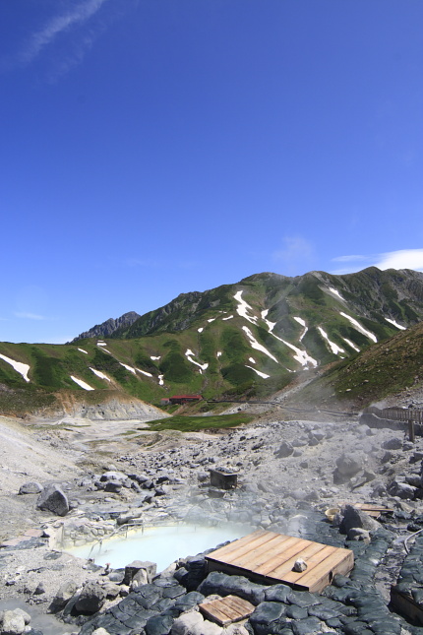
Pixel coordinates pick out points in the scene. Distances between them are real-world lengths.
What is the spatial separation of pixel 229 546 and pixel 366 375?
61.9m

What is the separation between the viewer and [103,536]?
19.5 m

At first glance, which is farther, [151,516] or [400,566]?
[151,516]

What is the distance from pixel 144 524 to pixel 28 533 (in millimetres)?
5402

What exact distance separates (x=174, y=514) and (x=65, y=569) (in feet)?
28.6

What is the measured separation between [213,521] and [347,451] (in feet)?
36.5

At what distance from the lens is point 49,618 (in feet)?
36.9

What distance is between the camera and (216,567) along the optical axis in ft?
38.6

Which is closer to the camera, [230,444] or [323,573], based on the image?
[323,573]

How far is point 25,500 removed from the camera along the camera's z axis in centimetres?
2370

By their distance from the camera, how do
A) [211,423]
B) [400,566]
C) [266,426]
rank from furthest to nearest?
[211,423]
[266,426]
[400,566]

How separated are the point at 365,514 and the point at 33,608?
1204 centimetres

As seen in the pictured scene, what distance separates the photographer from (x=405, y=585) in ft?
35.9

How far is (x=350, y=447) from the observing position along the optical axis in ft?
93.3

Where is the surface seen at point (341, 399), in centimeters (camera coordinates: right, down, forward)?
(2057, 1288, 6625)

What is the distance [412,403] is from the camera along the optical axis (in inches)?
1845

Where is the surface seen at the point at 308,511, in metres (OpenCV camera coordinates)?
(4.61, 9.22, 19.98)

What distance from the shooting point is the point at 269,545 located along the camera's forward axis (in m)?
12.9

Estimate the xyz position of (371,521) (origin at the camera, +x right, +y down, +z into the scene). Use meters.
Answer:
(6.19, 7.88, 16.25)

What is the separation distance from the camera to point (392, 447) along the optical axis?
25906 mm

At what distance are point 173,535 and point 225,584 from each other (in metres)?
9.75

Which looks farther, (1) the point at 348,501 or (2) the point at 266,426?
(2) the point at 266,426

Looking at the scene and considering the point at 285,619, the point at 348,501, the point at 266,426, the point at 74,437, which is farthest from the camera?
the point at 74,437
